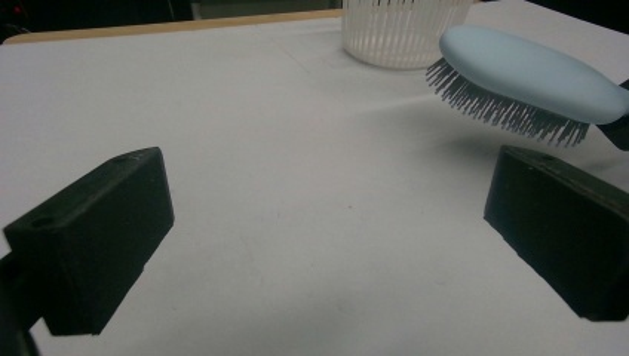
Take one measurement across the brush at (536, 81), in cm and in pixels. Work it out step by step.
True span ≈ 5.9 cm
Endpoints: (519, 134), (548, 48)
Span in pixels = √((548 − 519)² + (134 − 48)²) = 91 px
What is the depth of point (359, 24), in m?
0.32
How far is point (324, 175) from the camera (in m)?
0.21
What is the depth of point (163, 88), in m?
0.28
